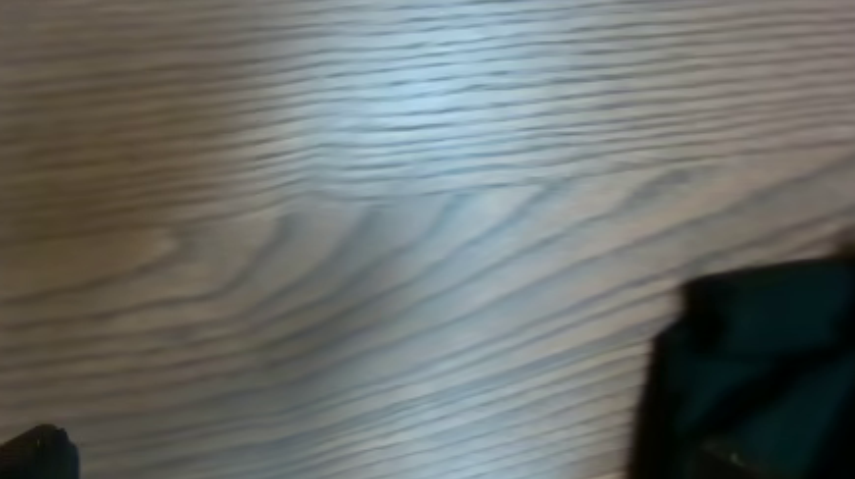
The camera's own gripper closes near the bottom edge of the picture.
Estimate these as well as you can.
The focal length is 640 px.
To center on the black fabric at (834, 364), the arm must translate right.
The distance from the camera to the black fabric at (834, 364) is 24.4 cm.
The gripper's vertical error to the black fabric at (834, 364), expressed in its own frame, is 7.9 cm down.
